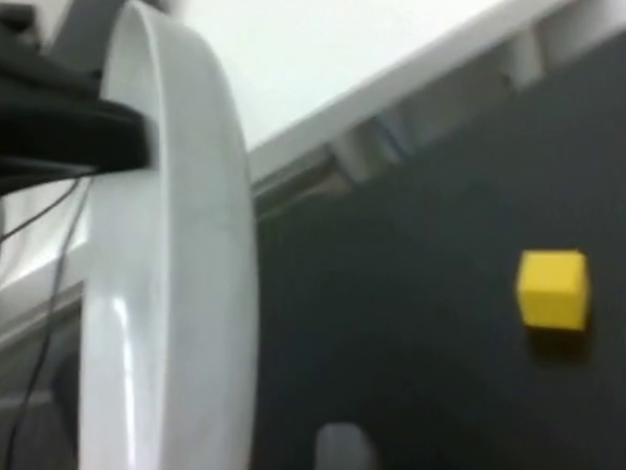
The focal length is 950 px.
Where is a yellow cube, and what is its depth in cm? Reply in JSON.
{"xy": [552, 289], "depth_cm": 60.6}
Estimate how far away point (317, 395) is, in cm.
64.1
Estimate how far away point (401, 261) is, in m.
0.70
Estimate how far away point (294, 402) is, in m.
0.64
